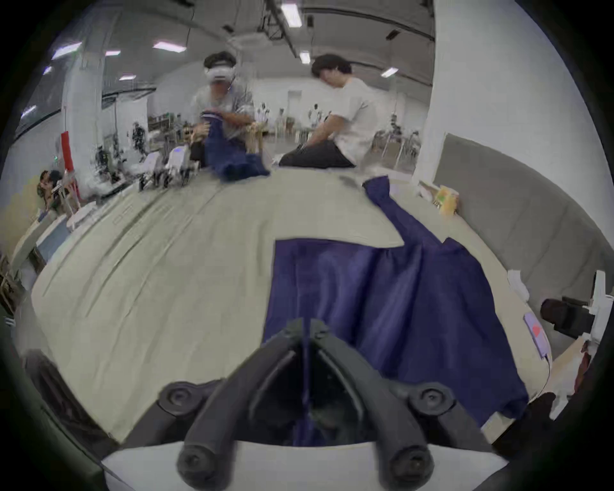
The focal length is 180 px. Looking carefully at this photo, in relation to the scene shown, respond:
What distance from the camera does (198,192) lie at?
2.048ft

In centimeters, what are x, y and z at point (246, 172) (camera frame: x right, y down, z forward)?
(-27.0, -32.8, 73.4)

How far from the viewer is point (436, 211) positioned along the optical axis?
67.5cm

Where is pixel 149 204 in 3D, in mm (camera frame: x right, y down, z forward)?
(-638, -168, 540)

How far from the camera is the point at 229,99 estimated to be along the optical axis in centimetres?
90.7

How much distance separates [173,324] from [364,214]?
57.2 centimetres

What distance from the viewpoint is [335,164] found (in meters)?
1.03

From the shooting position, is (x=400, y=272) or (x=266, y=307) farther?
(x=400, y=272)

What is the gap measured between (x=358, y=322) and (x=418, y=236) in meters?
0.33

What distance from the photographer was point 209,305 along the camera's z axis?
27.3cm

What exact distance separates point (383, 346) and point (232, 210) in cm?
51.1

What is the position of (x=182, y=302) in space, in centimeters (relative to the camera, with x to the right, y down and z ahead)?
(-22.2, 10.1, 26.6)

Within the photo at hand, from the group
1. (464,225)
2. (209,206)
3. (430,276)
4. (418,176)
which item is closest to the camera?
(430,276)

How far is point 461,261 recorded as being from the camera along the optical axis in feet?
1.12

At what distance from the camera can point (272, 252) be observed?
38.5cm

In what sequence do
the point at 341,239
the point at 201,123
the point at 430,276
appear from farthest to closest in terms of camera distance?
the point at 201,123 > the point at 341,239 > the point at 430,276

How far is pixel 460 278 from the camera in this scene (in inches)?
12.14

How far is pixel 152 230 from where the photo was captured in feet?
1.36

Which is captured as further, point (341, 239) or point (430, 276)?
point (341, 239)

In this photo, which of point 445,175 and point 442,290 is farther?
point 445,175

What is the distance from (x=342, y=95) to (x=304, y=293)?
1081mm

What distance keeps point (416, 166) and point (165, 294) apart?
1.74 meters

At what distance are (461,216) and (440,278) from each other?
62.1 cm
